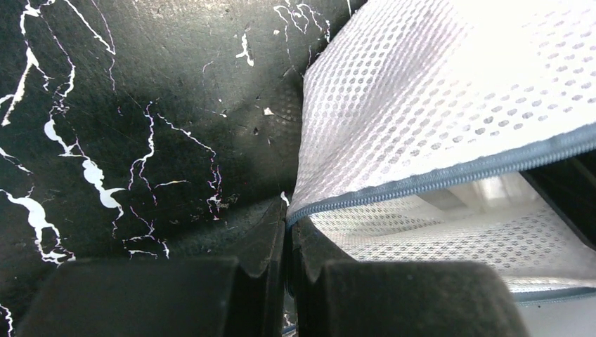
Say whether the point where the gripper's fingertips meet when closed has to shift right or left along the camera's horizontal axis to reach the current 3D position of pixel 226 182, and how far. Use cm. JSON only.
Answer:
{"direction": "left", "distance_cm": 3.7}

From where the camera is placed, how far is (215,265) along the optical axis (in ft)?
0.11

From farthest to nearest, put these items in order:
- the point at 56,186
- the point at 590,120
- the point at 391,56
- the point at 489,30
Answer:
the point at 56,186
the point at 391,56
the point at 489,30
the point at 590,120

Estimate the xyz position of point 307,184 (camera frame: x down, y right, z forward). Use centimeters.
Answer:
(0.5, 0.6, 11.6)

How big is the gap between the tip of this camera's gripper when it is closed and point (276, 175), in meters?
0.04

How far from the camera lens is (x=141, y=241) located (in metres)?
0.17

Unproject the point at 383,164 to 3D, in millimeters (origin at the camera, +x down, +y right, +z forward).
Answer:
(-2, 30, 101)

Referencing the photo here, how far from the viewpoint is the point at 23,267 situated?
0.16m

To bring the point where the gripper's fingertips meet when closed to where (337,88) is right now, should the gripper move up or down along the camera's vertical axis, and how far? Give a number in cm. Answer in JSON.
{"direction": "up", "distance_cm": 5.5}

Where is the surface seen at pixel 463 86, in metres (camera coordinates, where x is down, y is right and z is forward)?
(-0.028, 0.055, 0.098)

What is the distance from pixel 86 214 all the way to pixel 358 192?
0.474 ft

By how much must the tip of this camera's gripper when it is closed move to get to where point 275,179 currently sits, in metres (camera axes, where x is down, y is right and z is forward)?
(-0.013, -0.008, 0.042)

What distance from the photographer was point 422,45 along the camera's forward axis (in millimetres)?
115

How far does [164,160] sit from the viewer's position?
0.16 metres

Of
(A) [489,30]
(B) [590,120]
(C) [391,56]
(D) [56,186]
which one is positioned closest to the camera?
(B) [590,120]

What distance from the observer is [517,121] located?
88 mm

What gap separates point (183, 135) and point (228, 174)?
34 mm

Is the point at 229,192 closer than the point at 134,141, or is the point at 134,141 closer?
the point at 134,141

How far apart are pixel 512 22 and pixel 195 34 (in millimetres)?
133

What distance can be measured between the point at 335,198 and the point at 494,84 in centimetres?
6.1

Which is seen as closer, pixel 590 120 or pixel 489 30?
pixel 590 120

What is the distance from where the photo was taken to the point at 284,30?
164 millimetres

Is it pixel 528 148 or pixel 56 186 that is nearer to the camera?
pixel 528 148

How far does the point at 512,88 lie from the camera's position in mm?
91

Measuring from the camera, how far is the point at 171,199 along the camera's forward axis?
0.17 meters

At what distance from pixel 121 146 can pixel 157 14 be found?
6.7 centimetres

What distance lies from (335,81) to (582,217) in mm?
126
